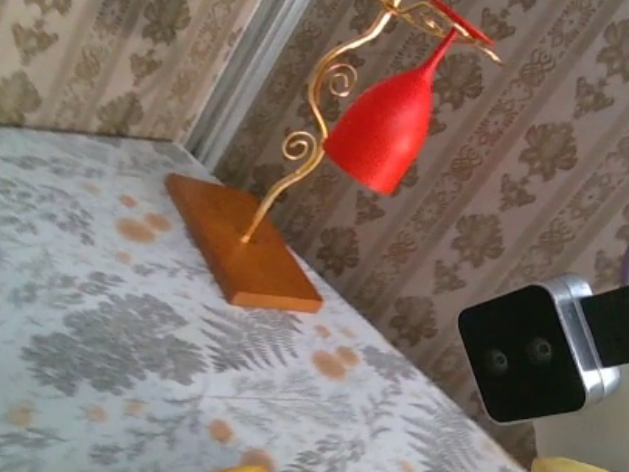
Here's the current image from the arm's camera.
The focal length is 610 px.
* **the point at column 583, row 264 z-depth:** 26.0 inches
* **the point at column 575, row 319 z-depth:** 6.9 inches
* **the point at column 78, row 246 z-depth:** 22.4 inches
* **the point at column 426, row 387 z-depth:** 27.1 inches
